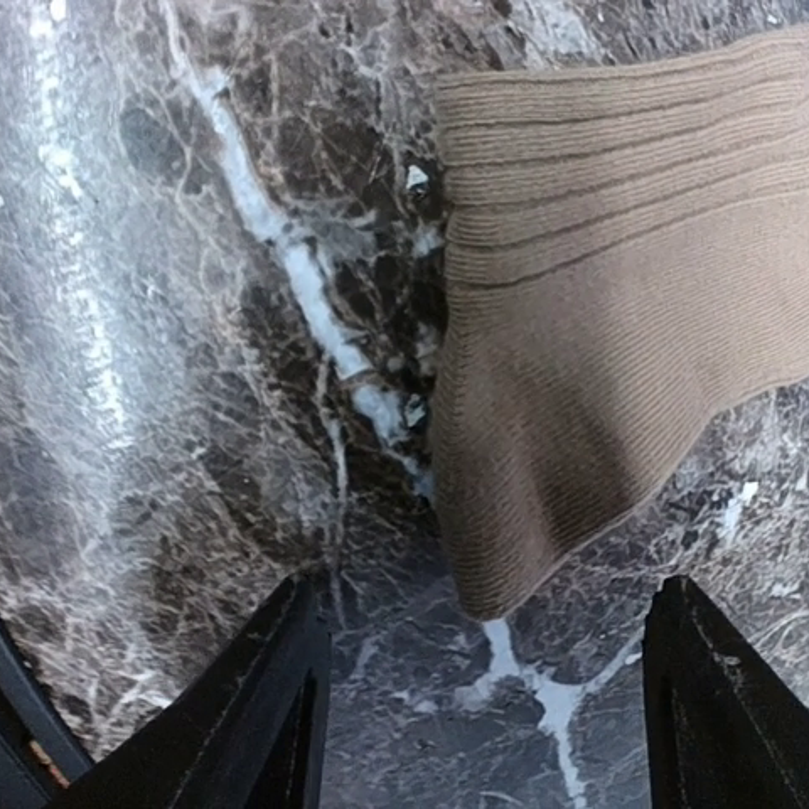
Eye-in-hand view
Input: How far away from the fingertips is the tan sock near (x=678, y=228) (centimetres)?
Output: The gap is 8 centimeters.
